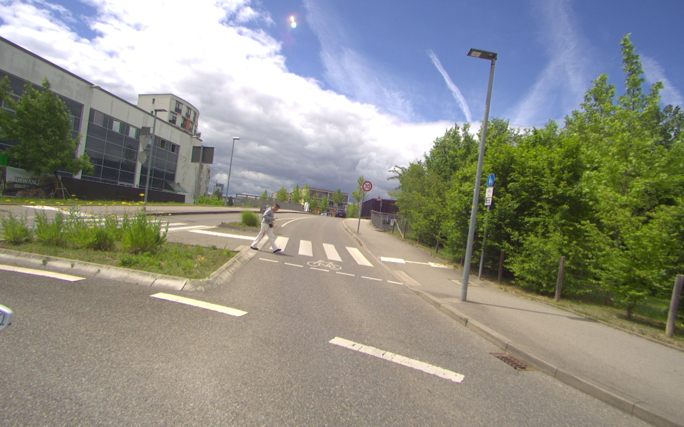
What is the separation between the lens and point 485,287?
9.98 meters

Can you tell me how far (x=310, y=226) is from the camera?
74.7ft

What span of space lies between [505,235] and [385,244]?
665 centimetres

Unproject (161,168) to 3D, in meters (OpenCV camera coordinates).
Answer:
(-22.75, -6.59, 44.00)

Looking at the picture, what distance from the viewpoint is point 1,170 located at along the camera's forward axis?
1912 centimetres

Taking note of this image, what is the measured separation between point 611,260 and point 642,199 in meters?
1.77

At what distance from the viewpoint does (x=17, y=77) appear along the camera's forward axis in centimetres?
2517

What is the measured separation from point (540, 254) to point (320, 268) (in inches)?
231

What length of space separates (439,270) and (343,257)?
3.33 m

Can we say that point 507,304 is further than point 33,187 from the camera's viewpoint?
No

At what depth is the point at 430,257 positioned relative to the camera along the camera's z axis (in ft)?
48.4

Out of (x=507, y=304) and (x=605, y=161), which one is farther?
(x=605, y=161)

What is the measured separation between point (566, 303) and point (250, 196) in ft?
103

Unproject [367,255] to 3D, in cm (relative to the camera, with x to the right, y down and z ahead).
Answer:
(94, 122, 1362)

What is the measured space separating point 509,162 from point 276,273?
7.98m

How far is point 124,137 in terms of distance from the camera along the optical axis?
121 feet

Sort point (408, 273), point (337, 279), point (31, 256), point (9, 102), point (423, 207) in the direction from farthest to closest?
point (9, 102) → point (423, 207) → point (408, 273) → point (337, 279) → point (31, 256)

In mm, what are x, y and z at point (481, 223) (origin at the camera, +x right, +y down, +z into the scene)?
(4243, 11, 10824)

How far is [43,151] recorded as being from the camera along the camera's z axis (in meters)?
21.5

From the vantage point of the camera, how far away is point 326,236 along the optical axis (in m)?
18.1

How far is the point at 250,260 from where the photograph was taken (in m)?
9.15

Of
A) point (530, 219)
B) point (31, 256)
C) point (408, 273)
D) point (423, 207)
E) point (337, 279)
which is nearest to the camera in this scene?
point (31, 256)

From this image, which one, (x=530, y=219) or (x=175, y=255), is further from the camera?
(x=530, y=219)
